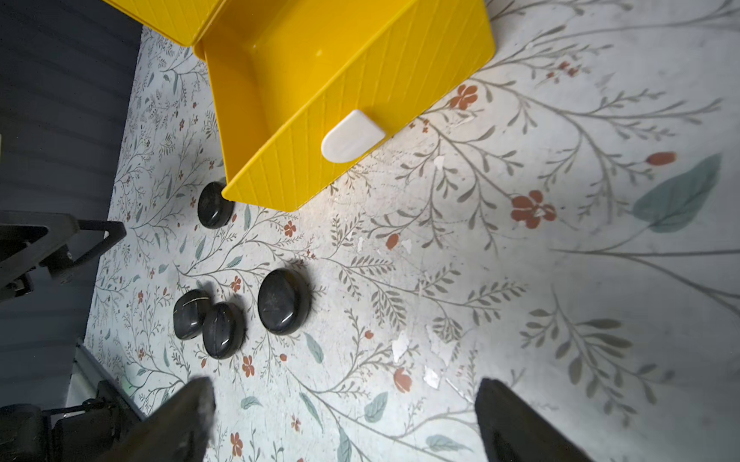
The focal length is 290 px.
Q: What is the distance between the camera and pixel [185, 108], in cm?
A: Roughly 41.6 cm from the viewpoint.
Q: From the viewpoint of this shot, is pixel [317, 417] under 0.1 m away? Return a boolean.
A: False
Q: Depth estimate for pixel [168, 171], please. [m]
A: 0.419 m or so.
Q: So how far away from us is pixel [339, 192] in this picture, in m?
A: I'd estimate 0.230 m.
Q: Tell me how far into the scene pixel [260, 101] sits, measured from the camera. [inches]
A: That's 11.0 in.
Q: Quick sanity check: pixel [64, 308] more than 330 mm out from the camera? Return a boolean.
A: True
